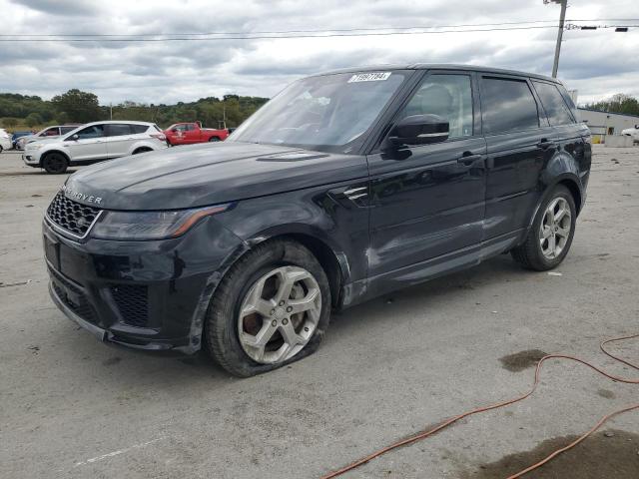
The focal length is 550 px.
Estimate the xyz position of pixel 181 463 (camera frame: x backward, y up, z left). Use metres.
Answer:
(-2.38, -0.97, 0.60)

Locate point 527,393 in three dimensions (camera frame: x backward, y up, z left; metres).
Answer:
(-2.94, -0.83, -1.12)

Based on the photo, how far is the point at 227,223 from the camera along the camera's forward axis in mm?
2822

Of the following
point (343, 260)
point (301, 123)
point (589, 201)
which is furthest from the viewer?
point (589, 201)

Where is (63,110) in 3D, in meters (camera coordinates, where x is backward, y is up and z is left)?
(-65.12, 15.38, 30.46)

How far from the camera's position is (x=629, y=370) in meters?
3.20

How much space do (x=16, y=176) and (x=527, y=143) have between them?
53.1 ft

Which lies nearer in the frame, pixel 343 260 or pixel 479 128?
pixel 343 260

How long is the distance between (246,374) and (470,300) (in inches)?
84.6

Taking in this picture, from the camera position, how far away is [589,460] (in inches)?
93.9

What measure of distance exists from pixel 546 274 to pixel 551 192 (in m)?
0.79

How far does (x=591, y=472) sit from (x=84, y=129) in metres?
18.2

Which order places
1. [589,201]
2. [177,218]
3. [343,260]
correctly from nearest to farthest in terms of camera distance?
[177,218] → [343,260] → [589,201]

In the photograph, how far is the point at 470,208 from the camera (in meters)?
4.10

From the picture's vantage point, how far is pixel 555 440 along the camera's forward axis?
8.28 feet

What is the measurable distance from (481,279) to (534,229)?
648 mm

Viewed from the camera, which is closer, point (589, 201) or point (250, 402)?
point (250, 402)

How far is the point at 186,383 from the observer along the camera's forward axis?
3.11 meters

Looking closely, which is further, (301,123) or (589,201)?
(589,201)

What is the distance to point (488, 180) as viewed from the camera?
422cm

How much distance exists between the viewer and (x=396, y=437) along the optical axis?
100 inches

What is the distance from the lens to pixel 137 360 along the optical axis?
3389mm

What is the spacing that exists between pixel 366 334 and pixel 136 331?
160 centimetres
